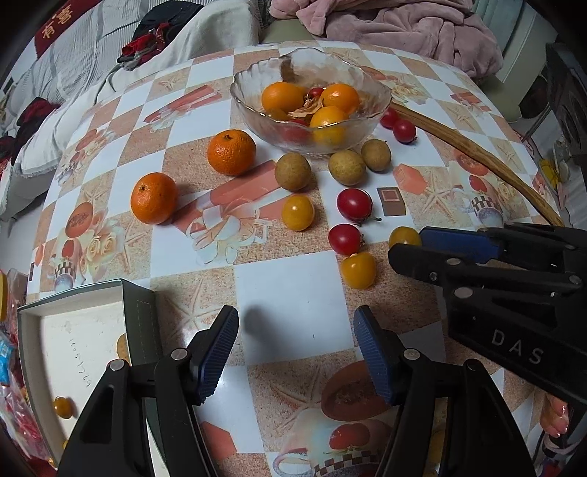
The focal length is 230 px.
Q1. If a hook dragged the red tomato at x=404, y=131 horizontally until it lined up with the picture's centre, would it move right or left?
A1. Left

Q2. If a level laser beam moves downward across the image from its top, which of the red tomato at x=404, y=131 or the yellow cherry tomato at x=357, y=269 does it cross first?
A2. The red tomato

Q3. If a laser dot intended for the tan round fruit at x=292, y=168 fell on the red tomato at x=404, y=131, would the dot be off to the left or right of where it should be?
A3. Right

